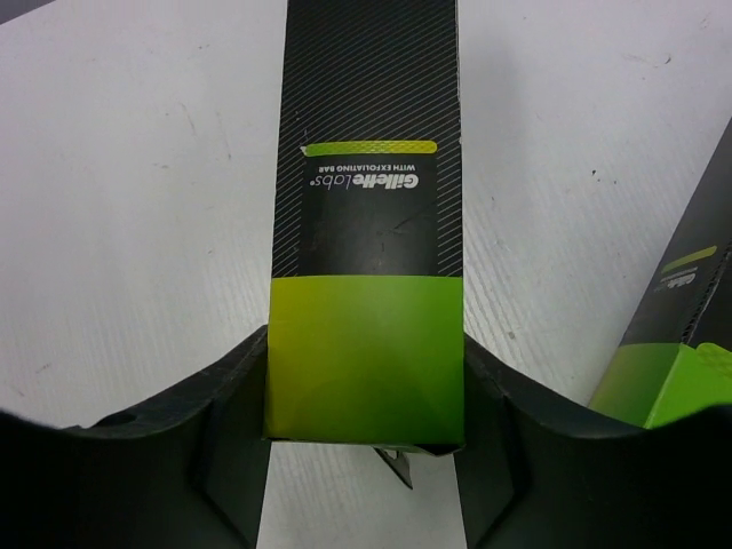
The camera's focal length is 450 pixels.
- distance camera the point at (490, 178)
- 22.2 cm
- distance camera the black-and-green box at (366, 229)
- 12.3 cm
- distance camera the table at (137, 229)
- 24.5 cm
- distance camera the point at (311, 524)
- 20.4 cm
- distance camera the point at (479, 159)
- 22.4 cm
